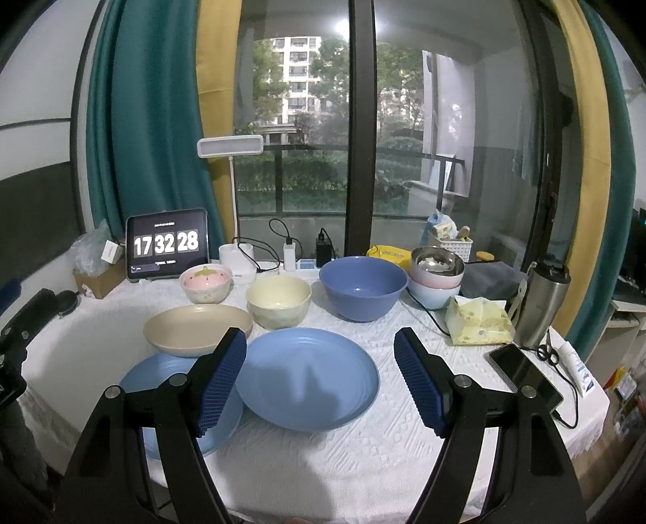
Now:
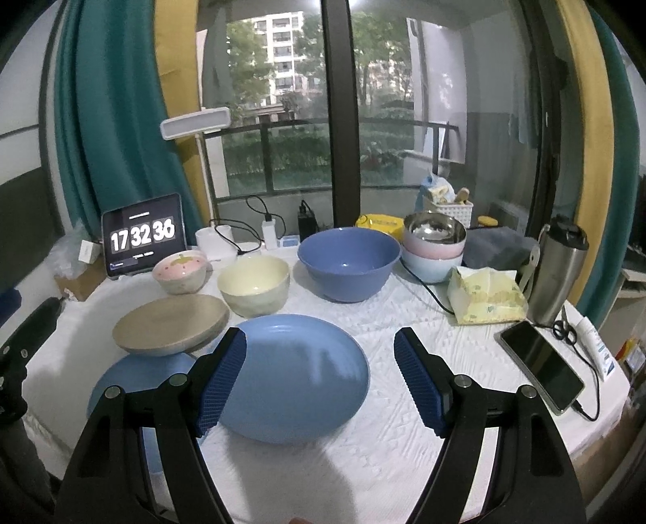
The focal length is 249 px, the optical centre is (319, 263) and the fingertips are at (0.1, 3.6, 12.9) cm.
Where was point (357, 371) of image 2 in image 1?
[368, 378]
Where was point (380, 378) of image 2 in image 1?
[387, 385]
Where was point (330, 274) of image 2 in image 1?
[347, 296]
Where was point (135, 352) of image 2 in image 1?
[166, 351]
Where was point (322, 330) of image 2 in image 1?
[338, 343]
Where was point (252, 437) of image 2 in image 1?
[280, 425]
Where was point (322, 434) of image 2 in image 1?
[341, 426]
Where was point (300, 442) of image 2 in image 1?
[321, 433]
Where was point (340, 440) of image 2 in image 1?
[355, 433]
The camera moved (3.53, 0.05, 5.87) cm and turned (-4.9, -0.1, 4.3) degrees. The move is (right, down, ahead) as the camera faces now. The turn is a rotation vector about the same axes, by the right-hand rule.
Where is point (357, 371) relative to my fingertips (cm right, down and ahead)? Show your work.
Match in image 1: (368, 378)
Lens distortion: too large to triangulate
Depth by eye: about 27.6 cm
Right of the camera: about 4.5 cm
Down from the camera: about 12.9 cm
Offset = (right, down, depth) - fingertips = (4.5, 12.9, 27.6) - (0.1, 3.6, 12.9) = (4.4, 9.3, 14.7) cm
Is that point where the fingertips would close? no
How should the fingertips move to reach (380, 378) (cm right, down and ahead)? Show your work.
Match in image 1: (387, 385)
Lens distortion: too large to triangulate
Depth by eye: about 26.9 cm
Right of the camera: about 7.3 cm
Down from the camera: about 13.7 cm
Offset = (right, down, depth) - fingertips = (7.3, 13.7, 26.9) - (0.1, 3.6, 12.9) = (7.2, 10.1, 14.0) cm
Is that point where the fingertips would close? no
